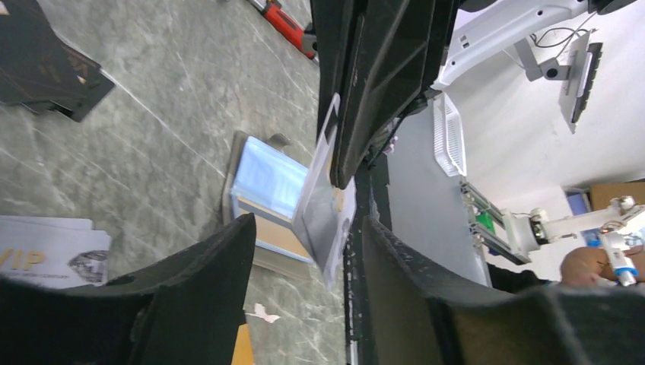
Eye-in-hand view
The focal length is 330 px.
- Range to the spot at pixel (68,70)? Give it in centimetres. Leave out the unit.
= 25.7
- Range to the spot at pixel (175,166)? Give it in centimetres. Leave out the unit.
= 30.7
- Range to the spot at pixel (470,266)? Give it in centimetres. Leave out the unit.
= 76.9
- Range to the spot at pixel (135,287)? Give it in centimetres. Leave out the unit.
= 6.9
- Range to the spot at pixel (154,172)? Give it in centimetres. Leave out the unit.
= 29.0
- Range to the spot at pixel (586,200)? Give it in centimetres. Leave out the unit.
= 208.3
